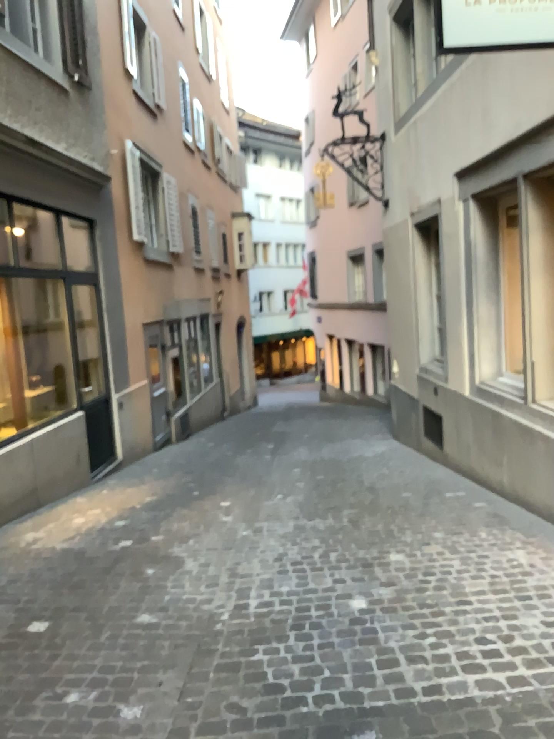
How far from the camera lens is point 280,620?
120 inches

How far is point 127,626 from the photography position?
311 cm

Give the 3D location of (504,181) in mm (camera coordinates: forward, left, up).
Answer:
(4625, -1707, 1336)

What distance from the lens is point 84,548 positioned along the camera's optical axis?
4.46 metres

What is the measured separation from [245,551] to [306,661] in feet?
5.18

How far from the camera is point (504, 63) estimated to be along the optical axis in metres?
4.45

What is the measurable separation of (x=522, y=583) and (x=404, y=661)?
1028mm

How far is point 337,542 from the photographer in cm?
418

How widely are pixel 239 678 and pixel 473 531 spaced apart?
2161 millimetres

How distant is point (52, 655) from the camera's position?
2.83 meters

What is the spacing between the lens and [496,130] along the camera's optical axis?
455 cm

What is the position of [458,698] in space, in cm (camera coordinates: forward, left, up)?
(223, -66, -121)

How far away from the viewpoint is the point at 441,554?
12.3 feet

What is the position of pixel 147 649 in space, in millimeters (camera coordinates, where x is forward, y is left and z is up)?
(2854, 591, -1323)

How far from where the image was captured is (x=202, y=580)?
3674mm
